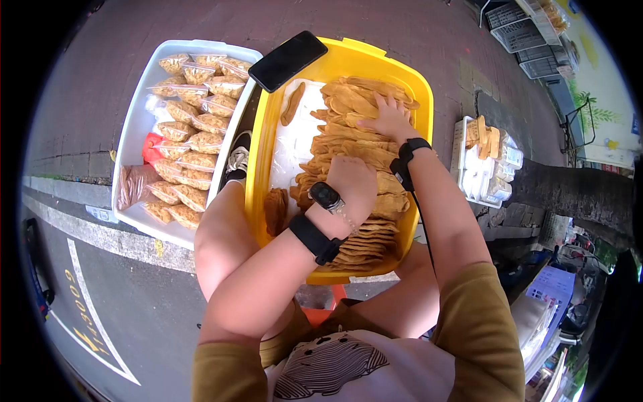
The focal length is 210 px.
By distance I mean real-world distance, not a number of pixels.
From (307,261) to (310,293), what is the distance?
0.867m

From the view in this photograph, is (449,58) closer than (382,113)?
No

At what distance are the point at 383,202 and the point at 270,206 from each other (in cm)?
29.2

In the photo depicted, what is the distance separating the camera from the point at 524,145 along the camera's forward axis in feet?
3.452

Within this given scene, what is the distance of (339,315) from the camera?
18.43 inches

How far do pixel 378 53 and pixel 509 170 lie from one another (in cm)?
86.7

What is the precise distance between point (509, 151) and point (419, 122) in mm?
585

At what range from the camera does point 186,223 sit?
1.618 ft

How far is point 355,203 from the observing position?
0.743ft

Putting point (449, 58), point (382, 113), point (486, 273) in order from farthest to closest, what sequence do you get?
point (449, 58), point (382, 113), point (486, 273)

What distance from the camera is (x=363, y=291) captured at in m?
1.073

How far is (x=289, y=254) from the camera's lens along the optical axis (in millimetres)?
205

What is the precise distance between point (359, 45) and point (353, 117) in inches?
7.68

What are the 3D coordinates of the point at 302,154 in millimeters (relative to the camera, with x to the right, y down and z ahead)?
(-100, -154, 583)

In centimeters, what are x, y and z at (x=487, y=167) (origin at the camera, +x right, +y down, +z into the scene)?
(69.9, -18.3, 74.7)

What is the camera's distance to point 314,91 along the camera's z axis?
54.7cm

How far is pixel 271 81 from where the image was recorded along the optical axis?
332 mm

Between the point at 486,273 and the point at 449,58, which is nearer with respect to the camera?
the point at 486,273

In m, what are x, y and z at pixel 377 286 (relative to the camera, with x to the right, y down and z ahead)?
(0.233, 0.441, 1.075)

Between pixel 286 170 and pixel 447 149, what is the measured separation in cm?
73.6

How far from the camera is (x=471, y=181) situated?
75.4cm

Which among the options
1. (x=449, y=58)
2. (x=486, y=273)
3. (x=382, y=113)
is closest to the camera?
(x=486, y=273)
